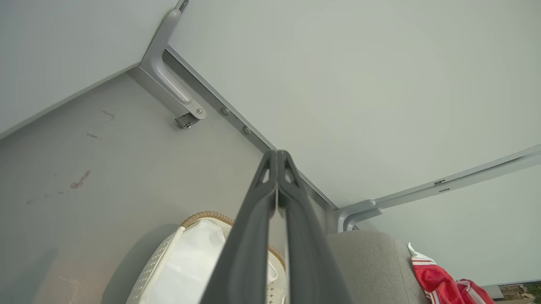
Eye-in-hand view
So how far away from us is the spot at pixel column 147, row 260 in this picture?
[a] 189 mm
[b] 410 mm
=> [b] 410 mm
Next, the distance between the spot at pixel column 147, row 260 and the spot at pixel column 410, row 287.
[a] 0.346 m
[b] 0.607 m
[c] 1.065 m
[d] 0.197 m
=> [b] 0.607 m
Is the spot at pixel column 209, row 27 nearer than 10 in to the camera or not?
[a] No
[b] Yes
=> [a] No
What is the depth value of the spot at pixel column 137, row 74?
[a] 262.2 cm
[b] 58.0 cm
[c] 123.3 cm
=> [b] 58.0 cm
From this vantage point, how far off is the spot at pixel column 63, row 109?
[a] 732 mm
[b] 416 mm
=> [b] 416 mm
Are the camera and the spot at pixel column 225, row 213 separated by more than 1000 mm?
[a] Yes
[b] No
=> [b] No
